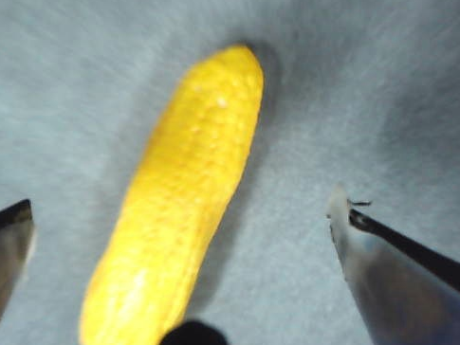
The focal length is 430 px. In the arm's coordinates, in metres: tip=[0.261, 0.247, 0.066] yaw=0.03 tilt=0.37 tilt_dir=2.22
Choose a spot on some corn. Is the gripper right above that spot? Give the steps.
Corn: pixel (179, 198)
Where the gripper would land: (199, 196)
Error right in the image ≈ -0.007 m
Error up in the image ≈ -0.001 m
Image right, in the arm's axes = (cos(yaw), sin(yaw)) = (cos(0.03), sin(0.03)) = (1.000, 0.030)
Image up, in the arm's axes = (-sin(yaw), cos(yaw)) = (-0.030, 1.000)
Move = error right × image right + error up × image up = -0.007 × (1.000, 0.030) + (-0.001) × (-0.030, 1.000) = (-0.007, -0.001) m
New position = tip + move = (0.261, 0.247) + (-0.007, -0.001) = (0.254, 0.246) m
Distance to move = √((-0.007)² + (-0.001)²) = 0.007 m
Lined up (within 0.02 m)? 0.007 < 0.02, so yes
